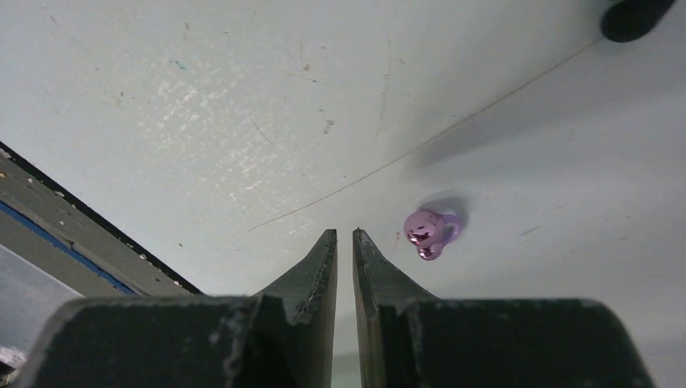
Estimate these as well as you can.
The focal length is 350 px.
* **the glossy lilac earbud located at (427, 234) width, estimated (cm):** 2.3
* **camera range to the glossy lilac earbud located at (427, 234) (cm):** 16.5
